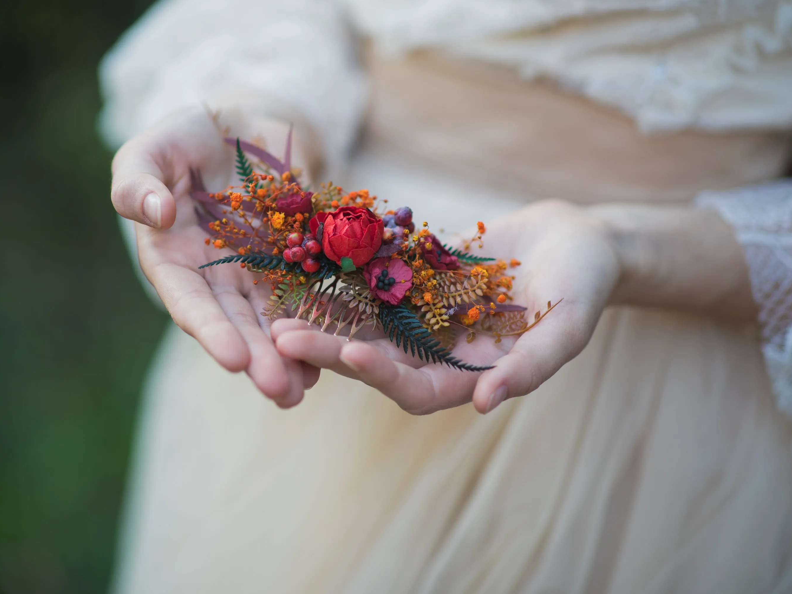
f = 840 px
### Does the width of the red peony flower located at (349, 234) exceed 7cm?
No.

### What's the z-distance of the red peony flower located at (349, 234) from the camera (cm)? Tell me briefly.
The distance from the camera to the red peony flower located at (349, 234) is 31.9cm.

### For this image, determine the depth of the floral hair comb located at (355, 260). [cm] Tell me briefly.
Looking through the camera, the floral hair comb located at (355, 260) is about 32.4cm away.

